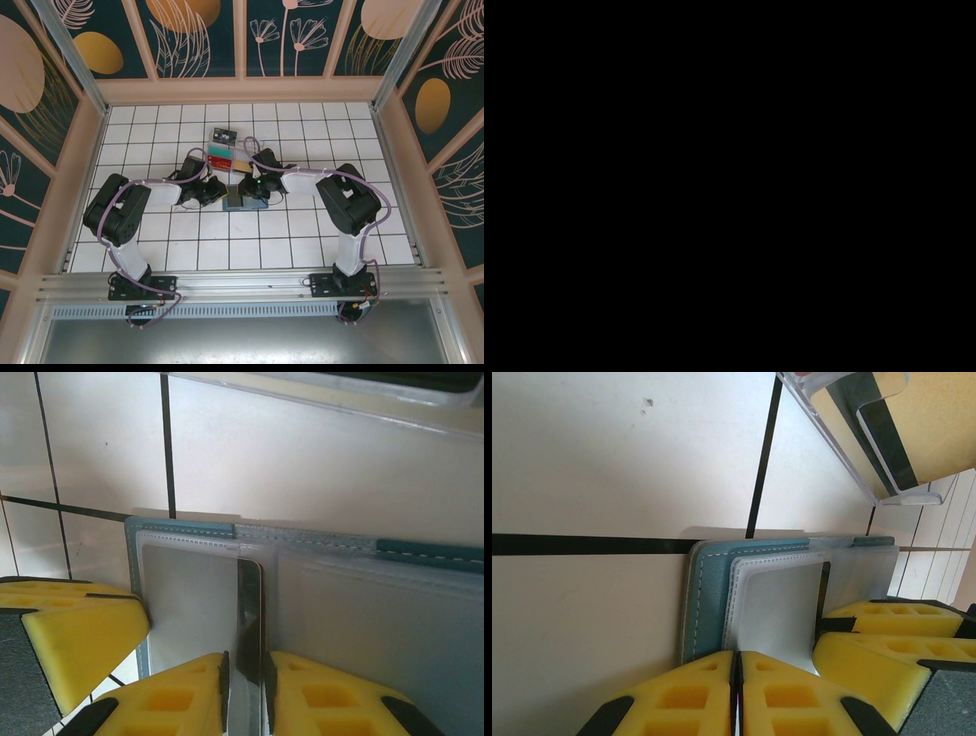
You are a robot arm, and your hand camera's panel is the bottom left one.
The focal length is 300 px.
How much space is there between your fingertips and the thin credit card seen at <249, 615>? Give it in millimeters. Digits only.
16
